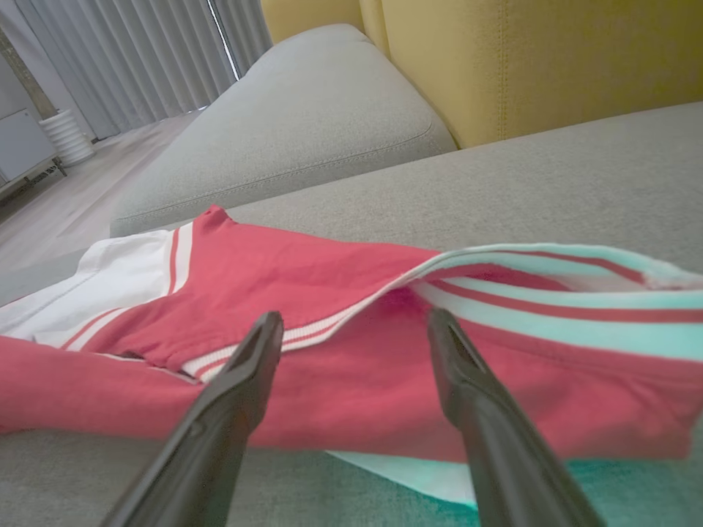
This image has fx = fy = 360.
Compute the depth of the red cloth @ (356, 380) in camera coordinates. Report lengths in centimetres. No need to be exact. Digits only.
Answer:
12
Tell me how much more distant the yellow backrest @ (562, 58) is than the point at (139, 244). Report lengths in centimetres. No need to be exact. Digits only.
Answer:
14
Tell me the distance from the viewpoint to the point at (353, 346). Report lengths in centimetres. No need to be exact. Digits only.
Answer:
13
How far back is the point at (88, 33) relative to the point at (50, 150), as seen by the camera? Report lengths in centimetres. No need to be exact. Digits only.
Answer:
49
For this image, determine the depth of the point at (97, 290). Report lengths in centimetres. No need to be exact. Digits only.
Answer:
22
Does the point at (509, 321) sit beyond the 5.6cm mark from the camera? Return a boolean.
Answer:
true
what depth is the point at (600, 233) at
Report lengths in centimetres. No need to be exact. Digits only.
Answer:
18
